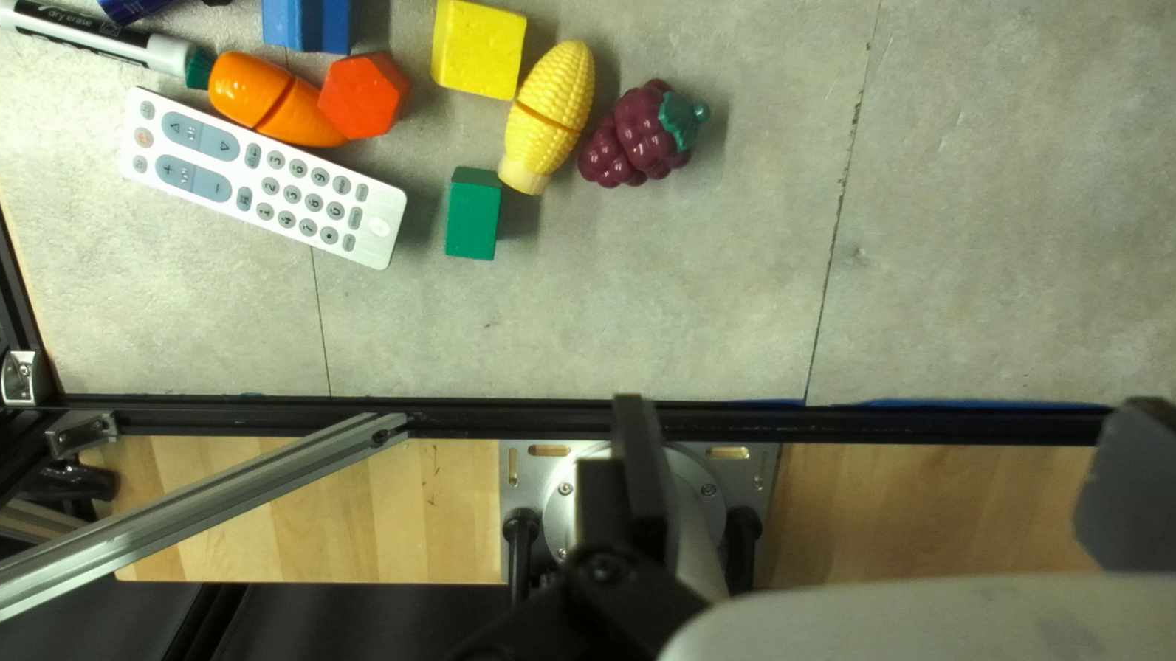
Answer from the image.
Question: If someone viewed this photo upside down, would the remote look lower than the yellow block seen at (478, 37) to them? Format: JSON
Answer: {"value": "no"}

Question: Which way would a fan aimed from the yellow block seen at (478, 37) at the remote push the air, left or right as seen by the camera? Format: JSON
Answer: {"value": "left"}

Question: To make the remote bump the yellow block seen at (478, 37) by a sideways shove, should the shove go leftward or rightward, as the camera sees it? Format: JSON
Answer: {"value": "rightward"}

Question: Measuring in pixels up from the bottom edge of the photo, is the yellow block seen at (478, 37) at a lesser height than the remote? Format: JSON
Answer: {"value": "no"}

